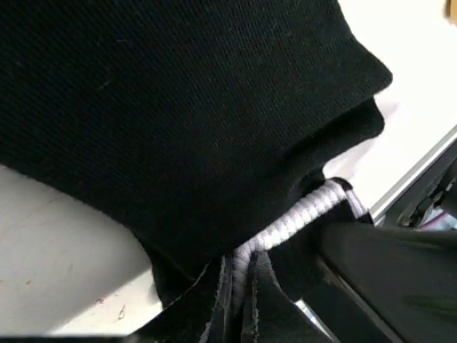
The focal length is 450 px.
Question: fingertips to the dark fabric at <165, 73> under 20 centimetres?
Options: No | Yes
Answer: Yes

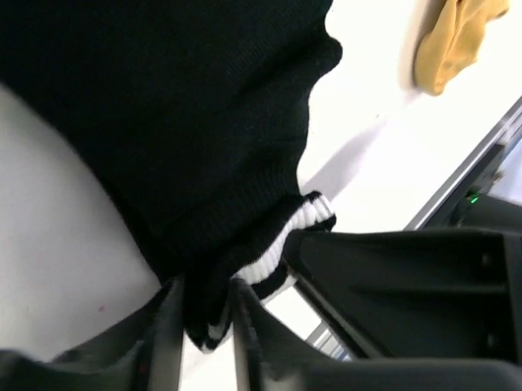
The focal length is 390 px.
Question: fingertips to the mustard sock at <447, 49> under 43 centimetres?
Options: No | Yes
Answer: Yes

